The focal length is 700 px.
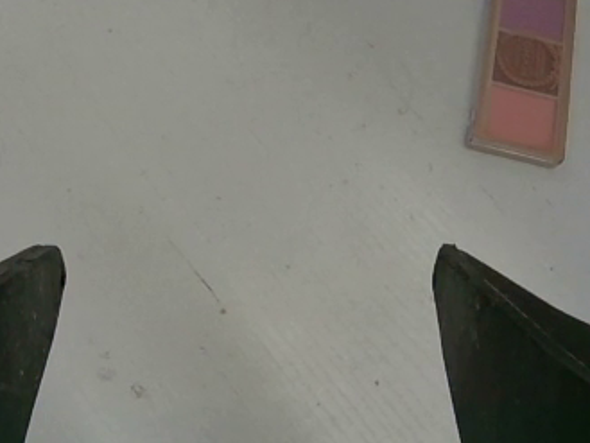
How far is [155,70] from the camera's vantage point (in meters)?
0.342

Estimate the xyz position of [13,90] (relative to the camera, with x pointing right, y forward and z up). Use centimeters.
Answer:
(-13.6, 33.2, 6.3)

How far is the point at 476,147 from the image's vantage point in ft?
1.126

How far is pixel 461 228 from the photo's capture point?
331 millimetres

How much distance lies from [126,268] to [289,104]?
11.1 cm

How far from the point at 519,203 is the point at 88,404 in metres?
0.215

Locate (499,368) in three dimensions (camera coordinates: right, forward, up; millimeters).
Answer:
(32, 112, -23)

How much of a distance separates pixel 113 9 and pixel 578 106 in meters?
0.243

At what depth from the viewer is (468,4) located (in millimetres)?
372

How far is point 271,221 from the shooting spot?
323 millimetres

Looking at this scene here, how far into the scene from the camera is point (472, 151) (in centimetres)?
34.4

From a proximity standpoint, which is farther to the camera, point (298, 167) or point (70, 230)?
point (298, 167)

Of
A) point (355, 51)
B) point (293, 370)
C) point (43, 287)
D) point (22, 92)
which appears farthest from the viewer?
point (355, 51)

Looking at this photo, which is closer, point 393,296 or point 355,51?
point 393,296

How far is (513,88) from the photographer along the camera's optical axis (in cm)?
35.1

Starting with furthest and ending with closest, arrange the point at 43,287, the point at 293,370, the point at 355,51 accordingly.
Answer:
the point at 355,51, the point at 293,370, the point at 43,287

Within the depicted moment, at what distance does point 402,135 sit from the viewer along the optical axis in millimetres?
344

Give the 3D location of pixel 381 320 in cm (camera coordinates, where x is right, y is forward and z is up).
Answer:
(3.8, 31.3, -4.3)

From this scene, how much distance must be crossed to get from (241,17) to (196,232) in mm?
118

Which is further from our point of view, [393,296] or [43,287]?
[393,296]

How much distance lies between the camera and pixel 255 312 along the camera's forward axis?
30.8 centimetres

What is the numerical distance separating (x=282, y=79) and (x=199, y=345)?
0.136 metres

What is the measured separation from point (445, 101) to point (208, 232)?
0.136 meters
